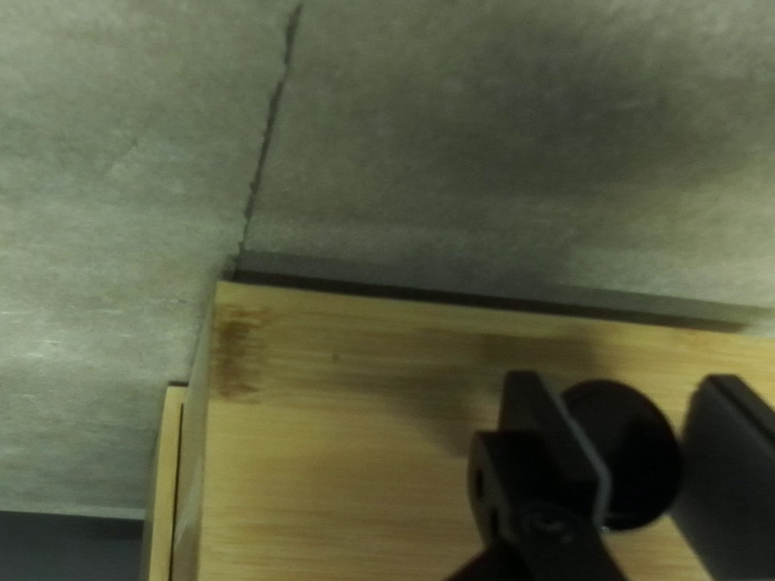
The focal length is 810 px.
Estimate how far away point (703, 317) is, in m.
0.221
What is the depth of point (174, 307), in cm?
22.6
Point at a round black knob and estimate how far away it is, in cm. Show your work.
Location: (629, 455)
Endpoints: (606, 379), (653, 520)
Span in pixels = sqrt((653 - 606)^2 + (520 - 379)^2) = 149 px
Real span: about 2.9 cm
Depth = focal length * real span / span in pixels = 810 * 2.9 / 149 = 15.8 cm
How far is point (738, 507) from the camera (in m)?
0.136
